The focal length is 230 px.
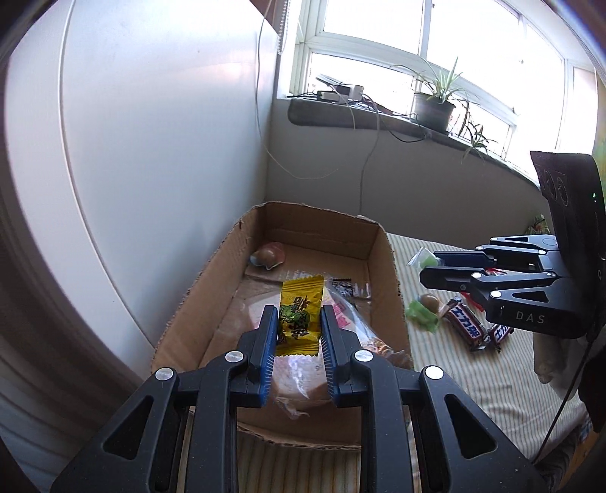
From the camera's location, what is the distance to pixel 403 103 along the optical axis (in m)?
1.099

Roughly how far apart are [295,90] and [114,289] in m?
1.331

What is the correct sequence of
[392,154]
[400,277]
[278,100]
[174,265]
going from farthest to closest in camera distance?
[392,154]
[278,100]
[400,277]
[174,265]

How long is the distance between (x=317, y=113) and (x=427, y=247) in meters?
0.457

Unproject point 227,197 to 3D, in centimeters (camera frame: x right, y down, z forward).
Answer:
(-12.0, -9.2, 37.5)

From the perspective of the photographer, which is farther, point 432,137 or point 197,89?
point 432,137

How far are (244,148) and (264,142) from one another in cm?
17.0

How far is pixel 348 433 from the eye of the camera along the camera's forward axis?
0.140 m

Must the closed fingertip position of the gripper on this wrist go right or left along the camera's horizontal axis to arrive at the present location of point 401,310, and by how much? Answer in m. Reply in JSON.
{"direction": "right", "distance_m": 0.086}

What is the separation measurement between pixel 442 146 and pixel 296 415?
75.5 centimetres

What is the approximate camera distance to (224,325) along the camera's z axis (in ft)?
0.696

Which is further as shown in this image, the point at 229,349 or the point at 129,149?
the point at 229,349

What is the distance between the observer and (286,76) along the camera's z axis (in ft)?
1.992

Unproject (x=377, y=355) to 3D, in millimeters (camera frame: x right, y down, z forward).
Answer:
(29, 38, 77)

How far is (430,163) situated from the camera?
23.60 inches

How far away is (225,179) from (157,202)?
0.618 ft

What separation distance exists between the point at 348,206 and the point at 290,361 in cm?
63.1

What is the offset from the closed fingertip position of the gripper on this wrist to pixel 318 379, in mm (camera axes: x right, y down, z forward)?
(13, 50, 9)

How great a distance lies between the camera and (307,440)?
0.133 meters

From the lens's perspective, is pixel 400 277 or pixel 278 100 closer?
pixel 400 277

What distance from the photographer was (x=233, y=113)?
31.0cm

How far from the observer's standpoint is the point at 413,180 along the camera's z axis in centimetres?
63.9

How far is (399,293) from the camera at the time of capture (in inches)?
7.64

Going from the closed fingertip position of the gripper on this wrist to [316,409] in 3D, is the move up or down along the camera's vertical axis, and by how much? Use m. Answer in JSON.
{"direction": "down", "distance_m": 0.091}

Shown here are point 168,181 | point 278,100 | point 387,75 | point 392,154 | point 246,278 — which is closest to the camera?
point 168,181

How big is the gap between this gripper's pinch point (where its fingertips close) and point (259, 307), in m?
0.075

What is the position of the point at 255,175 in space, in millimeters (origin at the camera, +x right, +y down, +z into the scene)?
(-106, -185, 536)
